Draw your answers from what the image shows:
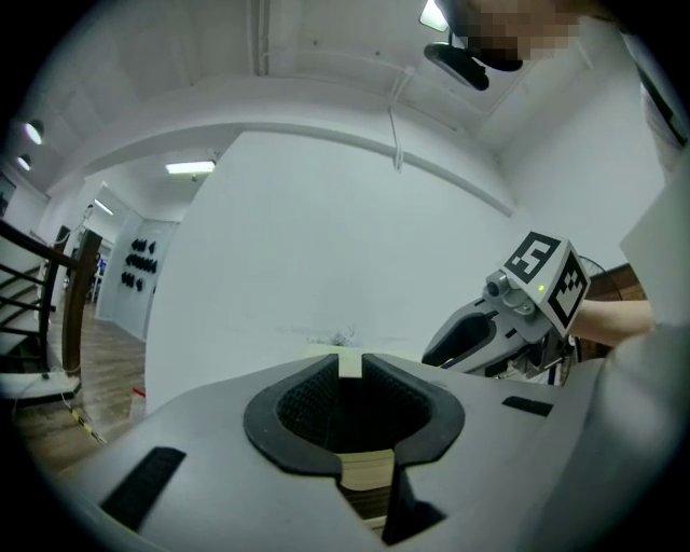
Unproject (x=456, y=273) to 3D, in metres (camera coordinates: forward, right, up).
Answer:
(0.759, 0.562, 0.006)

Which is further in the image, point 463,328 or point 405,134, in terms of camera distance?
point 405,134

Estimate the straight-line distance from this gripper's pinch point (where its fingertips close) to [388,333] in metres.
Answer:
0.543

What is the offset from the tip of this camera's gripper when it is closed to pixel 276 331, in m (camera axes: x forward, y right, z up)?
(0.407, -0.255, -0.143)

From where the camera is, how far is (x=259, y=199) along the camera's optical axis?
62.9 cm

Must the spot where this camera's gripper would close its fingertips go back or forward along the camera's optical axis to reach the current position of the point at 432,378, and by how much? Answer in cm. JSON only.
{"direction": "back", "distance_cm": 4.2}

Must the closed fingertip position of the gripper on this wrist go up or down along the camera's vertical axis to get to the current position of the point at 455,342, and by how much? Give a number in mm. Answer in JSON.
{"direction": "down", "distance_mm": 37}

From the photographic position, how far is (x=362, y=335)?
0.578 metres

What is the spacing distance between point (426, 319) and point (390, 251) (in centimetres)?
33.5

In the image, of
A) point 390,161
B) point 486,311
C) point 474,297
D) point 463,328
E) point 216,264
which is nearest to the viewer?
point 486,311

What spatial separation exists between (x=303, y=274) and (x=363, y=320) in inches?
11.15

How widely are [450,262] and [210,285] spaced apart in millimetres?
1076

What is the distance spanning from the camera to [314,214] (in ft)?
2.185

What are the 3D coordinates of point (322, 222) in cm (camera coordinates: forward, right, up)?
(66.4, -10.7, 21.8)

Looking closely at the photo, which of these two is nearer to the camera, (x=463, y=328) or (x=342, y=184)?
(x=463, y=328)

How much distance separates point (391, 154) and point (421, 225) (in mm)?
529

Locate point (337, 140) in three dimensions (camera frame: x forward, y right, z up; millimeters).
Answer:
(833, -64, 819)

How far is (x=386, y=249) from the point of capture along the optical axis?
69.6 centimetres

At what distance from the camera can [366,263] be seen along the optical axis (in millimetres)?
657

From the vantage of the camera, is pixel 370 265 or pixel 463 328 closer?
pixel 463 328

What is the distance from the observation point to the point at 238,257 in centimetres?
55.2

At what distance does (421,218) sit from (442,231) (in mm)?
147

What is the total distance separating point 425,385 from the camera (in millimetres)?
64

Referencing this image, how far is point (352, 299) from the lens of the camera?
60.6 cm

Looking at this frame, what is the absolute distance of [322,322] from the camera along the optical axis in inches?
22.07

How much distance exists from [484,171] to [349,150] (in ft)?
4.323

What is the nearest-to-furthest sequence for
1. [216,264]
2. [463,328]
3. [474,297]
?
1. [463,328]
2. [216,264]
3. [474,297]
